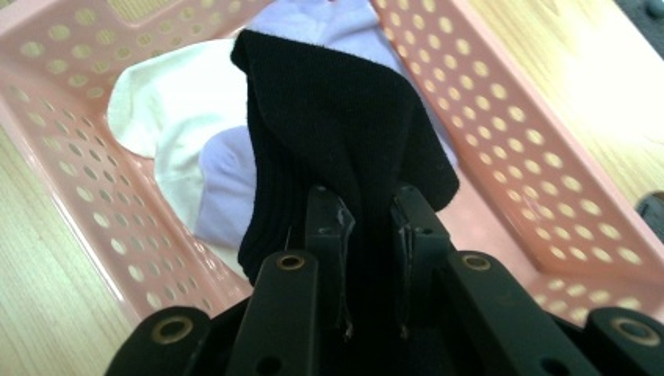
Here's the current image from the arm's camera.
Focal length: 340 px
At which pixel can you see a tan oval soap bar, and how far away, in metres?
I can't spot any tan oval soap bar.
is the spot at pixel column 656, row 135 more distant from the lens than the basket at pixel column 501, row 110
Yes.
How much distance separates the camera from the white sock at pixel column 168, row 118, in metres? Roughly is fine.
0.22 metres.
